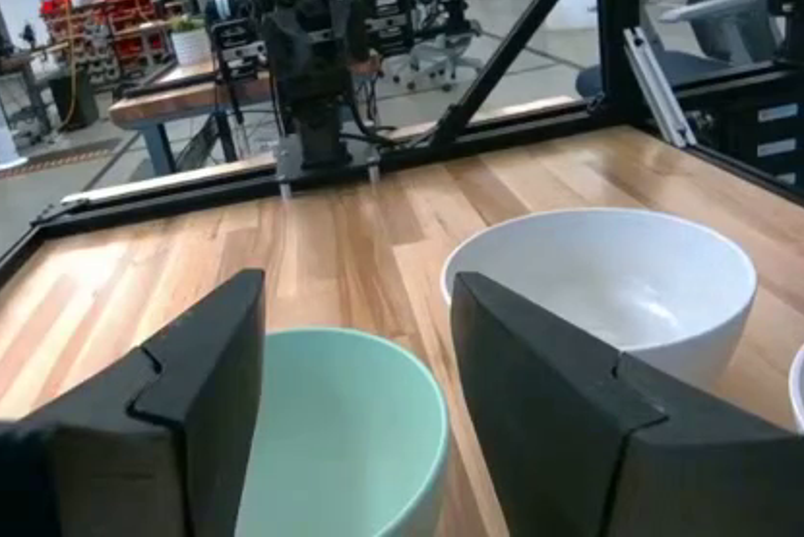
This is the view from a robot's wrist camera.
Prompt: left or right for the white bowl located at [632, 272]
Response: right

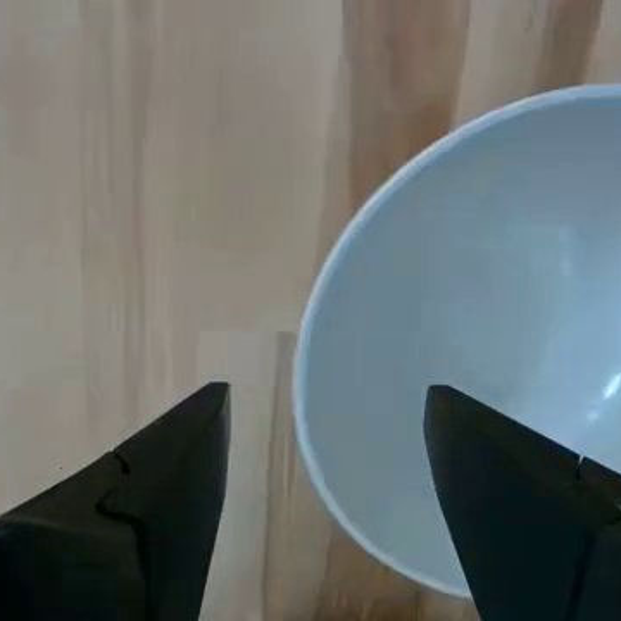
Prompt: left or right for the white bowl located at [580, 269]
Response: right

